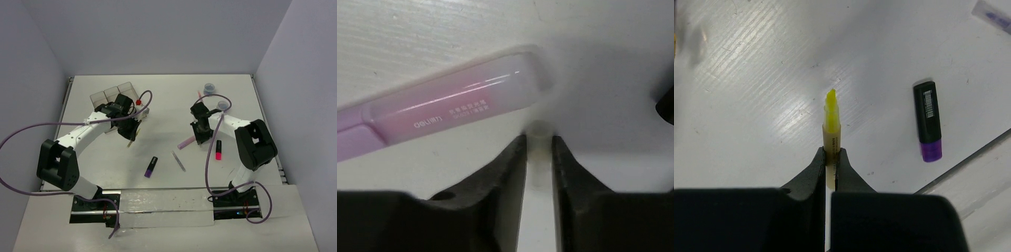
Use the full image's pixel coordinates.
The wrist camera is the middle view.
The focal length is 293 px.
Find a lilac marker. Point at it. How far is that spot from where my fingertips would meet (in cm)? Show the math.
Where the fingertips would meet: pixel (538, 142), depth ≈ 14.9 cm
Lilac marker: pixel (431, 115), depth ≈ 13.2 cm
Ahead = object depth - fingertip depth = 13.2 - 14.9 = -1.7 cm
Right of the fingertips ≈ -4.8 cm
Down from the fingertips ≈ -1.4 cm
Total distance = sqrt(ahead^2 + right^2 + down^2) = sqrt((-1.7)^2 + (-4.8)^2 + (-1.4)^2) = 5.3 cm
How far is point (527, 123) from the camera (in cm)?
14.3
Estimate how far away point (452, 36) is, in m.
0.116
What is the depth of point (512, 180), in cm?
10.2
